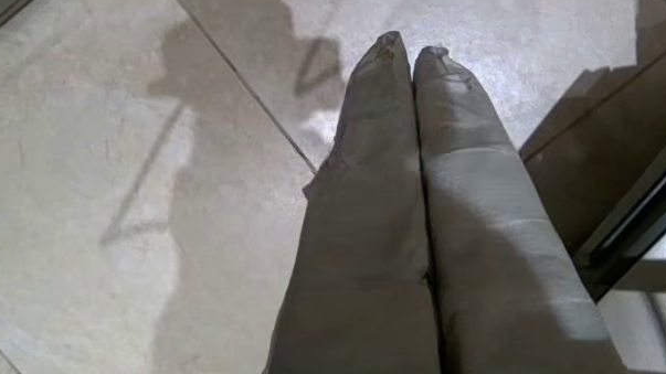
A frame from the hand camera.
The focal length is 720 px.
**Question:** Which of pixel 610,28 or pixel 599,244 is the shorter distance from the camera?
**Answer:** pixel 599,244

**Question:** Could you work out the distance between pixel 164,120 and pixel 143,51? Measure in centimeters. Round it. Just the number.
**Answer:** 6

**Question:** what's the real distance pixel 610,28 to pixel 553,43
Measure in centimeters. Round it. Just the number.
**Answer:** 5

**Question:** quick q: pixel 553,43 under 100 cm from the cam? Return a boolean.
**Answer:** true

**Question:** Estimate depth: pixel 67,306. Measure in centimeters. Round it. Just the number.
**Answer:** 66

